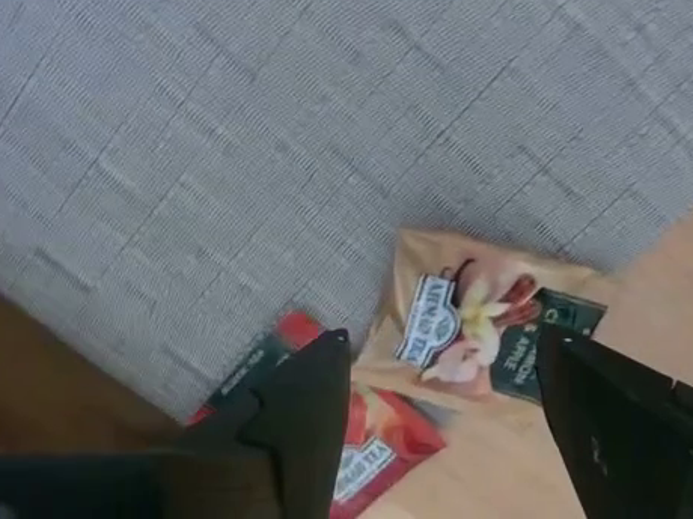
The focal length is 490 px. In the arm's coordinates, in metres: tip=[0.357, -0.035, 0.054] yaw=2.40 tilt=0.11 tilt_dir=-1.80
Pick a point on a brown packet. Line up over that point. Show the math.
Brown packet: pixel (499, 291)
Where the gripper would land: (434, 270)
Error right in the picture ≈ 0.022 m
Error up in the picture ≈ -0.007 m
Picture right, in the arm's axes = (cos(yaw), sin(yaw)) = (cos(2.40), sin(2.40)) = (-0.737, 0.675)
Picture up, in the arm's axes = (-sin(yaw), cos(yaw)) = (-0.675, -0.737)
Move = error right · picture right + error up · picture up = 0.022 · (-0.737, 0.675) + (-0.007) · (-0.675, -0.737) = (-0.011, 0.020) m
Target = tip + move = (0.357, -0.035) + (-0.011, 0.020) = (0.346, -0.015) m
Distance to move = √((-0.011)² + 0.020²) = 0.023 m
Lined up before moving (within 0.02 m)? 0.023 ≥ 0.02, so no
